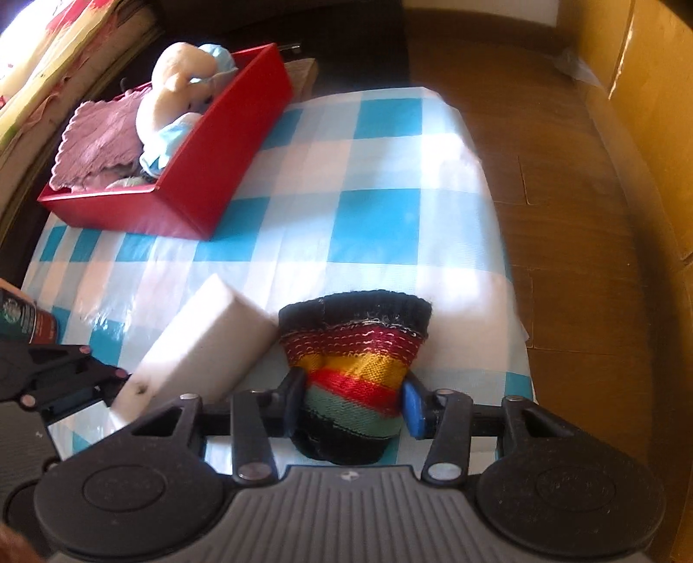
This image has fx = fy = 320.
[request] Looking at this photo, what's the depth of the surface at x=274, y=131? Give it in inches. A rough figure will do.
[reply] 11 inches
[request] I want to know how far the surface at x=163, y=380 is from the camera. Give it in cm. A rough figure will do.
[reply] 13 centimeters
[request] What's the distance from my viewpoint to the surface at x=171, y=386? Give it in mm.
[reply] 135 millimeters
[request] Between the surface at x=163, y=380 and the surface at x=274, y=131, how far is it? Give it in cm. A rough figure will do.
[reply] 24 centimeters
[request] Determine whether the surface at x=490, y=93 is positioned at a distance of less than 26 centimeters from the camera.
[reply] no
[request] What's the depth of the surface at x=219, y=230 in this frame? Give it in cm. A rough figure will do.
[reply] 24 centimeters
